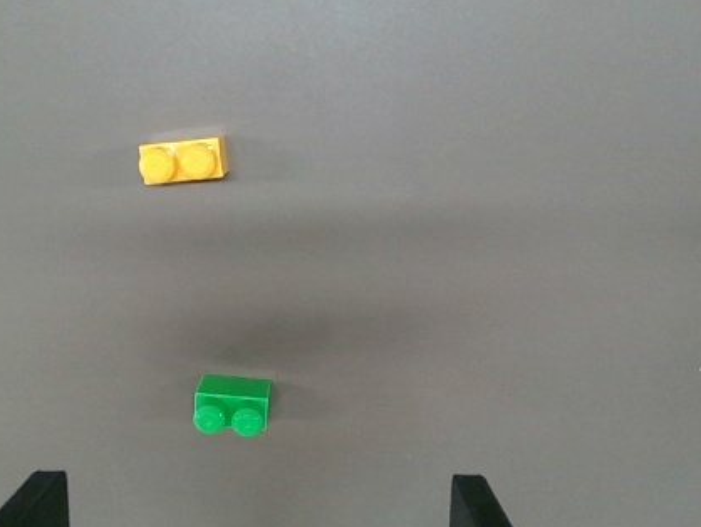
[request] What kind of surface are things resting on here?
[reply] A plain, smooth grey surface
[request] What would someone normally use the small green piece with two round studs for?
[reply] Building toy models
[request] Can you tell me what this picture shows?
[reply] A yellow toy brick and a green toy brick lie apart on a plain grey surface, with two dark gripper tips at the bottom edge.
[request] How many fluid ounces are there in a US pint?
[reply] There are 16 US fluid ounces in a US pint.
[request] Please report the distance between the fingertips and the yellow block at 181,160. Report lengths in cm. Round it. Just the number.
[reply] 38
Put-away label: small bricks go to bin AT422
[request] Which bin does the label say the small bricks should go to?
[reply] The small bricks should go to bin AT422.
